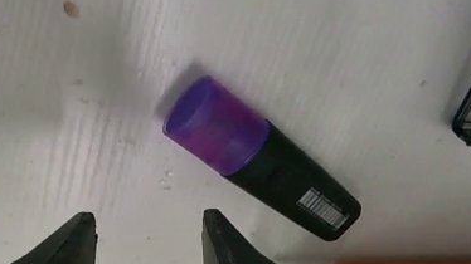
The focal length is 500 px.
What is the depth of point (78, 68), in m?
0.168
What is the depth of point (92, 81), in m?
0.172
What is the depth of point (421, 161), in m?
0.233
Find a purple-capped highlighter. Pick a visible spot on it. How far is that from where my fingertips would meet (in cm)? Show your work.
Where the fingertips would meet: at (148, 222), depth ≈ 14.9 cm
Purple-capped highlighter: at (209, 122), depth ≈ 17.3 cm
Ahead = object depth − fingertip depth = 17.3 − 14.9 = 2.4 cm
Right of the fingertips ≈ 2.0 cm
Down from the fingertips ≈ -3.2 cm
Distance = √(ahead² + right² + down²) = √(2.4² + 2.0² + (-3.2)²) = 4.5 cm
